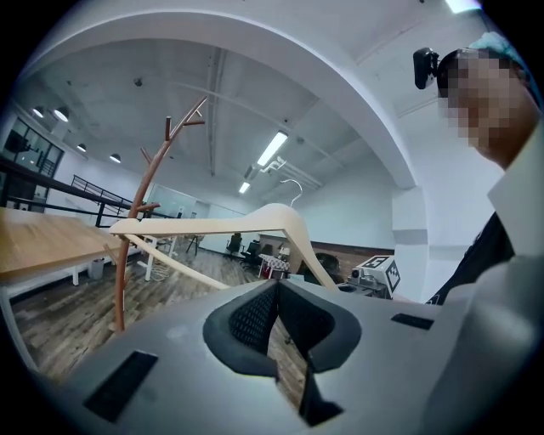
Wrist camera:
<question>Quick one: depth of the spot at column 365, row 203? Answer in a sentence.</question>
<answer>In this image, the depth of the spot at column 365, row 203 is roughly 1841 millimeters.</answer>
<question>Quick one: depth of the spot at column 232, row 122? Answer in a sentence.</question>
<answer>In this image, the depth of the spot at column 232, row 122 is roughly 2411 millimeters.</answer>
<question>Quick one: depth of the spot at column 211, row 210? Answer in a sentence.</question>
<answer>In this image, the depth of the spot at column 211, row 210 is roughly 5168 millimeters.</answer>
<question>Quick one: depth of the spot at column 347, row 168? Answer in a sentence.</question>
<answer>In this image, the depth of the spot at column 347, row 168 is roughly 2344 millimeters.</answer>
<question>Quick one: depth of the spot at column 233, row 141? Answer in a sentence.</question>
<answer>In this image, the depth of the spot at column 233, row 141 is roughly 3038 millimeters.</answer>
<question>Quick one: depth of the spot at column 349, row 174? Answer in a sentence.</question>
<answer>In this image, the depth of the spot at column 349, row 174 is roughly 2259 millimeters.</answer>
